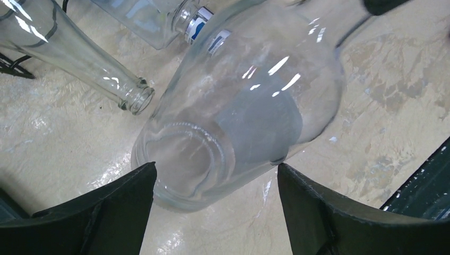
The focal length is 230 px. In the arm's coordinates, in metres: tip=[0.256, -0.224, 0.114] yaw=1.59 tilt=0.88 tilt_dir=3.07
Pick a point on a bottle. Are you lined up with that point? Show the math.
Bottle: pixel (40, 33)
Where the gripper would land if it went straight down: (209, 154)
Gap right in the picture ≈ -0.135 m
Gap up in the picture ≈ 0.099 m
Picture right, in the arm's axes = (cos(yaw), sin(yaw)) = (cos(1.59), sin(1.59)) = (-0.019, 1.000)
Picture up, in the arm's axes = (-sin(yaw), cos(yaw)) = (-1.000, -0.019)
Move = gap right × picture right + gap up × picture up = -0.135 × (-0.019, 1.000) + 0.099 × (-1.000, -0.019) = (-0.096, -0.137) m
Goal = tip + move = (0.256, -0.224) + (-0.096, -0.137) = (0.160, -0.361) m
Distance to move = √((-0.096)² + (-0.137)²) = 0.167 m
Lined up (within 0.02 m)? 0.167 ≥ 0.02, so no
